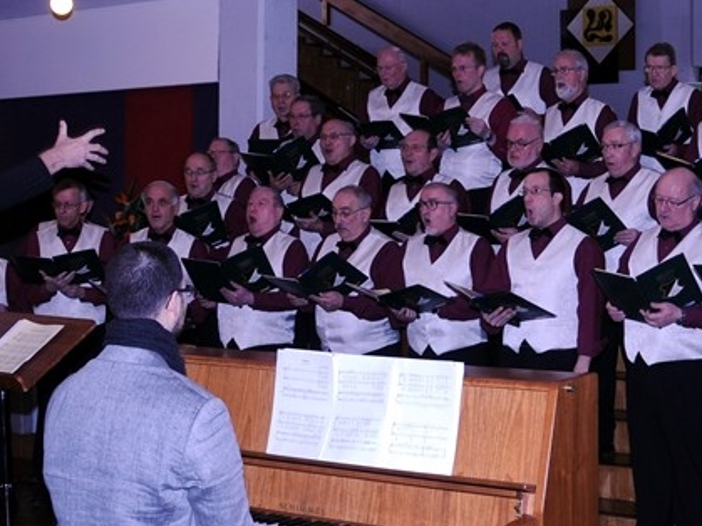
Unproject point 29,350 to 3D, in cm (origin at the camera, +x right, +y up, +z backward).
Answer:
(-108, -30, -469)

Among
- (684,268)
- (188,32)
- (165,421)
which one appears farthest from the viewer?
(188,32)

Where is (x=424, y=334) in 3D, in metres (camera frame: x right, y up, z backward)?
(0.37, -0.36, -6.67)

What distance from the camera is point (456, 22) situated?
514 inches

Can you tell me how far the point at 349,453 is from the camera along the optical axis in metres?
3.82

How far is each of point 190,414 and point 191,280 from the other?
453cm

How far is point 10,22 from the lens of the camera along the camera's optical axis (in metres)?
11.7

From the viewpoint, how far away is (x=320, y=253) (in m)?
7.49

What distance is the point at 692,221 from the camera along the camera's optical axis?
5.93 metres

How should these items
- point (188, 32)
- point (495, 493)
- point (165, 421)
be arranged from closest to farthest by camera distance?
point (165, 421) < point (495, 493) < point (188, 32)

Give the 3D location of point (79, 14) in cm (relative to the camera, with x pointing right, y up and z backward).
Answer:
(-217, 202, -1109)

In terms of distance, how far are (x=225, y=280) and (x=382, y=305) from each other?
3.44 ft

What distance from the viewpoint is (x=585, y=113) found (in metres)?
7.92

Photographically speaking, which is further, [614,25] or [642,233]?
[614,25]

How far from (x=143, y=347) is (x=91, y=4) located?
8.08 meters

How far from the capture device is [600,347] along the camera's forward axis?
612 centimetres

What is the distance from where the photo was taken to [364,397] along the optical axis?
3846 mm

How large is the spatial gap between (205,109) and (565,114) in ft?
10.9

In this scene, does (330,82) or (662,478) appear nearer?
(662,478)

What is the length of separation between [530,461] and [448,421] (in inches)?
10.2

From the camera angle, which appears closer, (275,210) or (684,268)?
(684,268)

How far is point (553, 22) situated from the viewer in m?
12.5

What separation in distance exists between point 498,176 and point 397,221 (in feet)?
2.82
